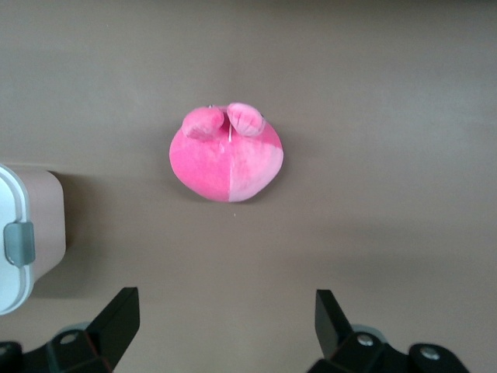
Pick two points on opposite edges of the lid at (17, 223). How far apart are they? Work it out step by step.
Actual size ≈ 20.5 cm
Edge pixels: (17, 176), (17, 307)
Size in the image = 307 − 176 = 131 px
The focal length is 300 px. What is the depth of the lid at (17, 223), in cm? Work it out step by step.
Depth = focal length × actual size ÷ size in the image = 300 × 20.5 ÷ 131 = 46.9 cm
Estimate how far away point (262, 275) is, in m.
0.61
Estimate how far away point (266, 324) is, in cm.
62.0
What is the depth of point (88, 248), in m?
0.60
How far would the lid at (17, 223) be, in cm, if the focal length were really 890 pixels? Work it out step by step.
Depth = focal length × actual size ÷ size in the image = 890 × 20.5 ÷ 131 = 139.3 cm
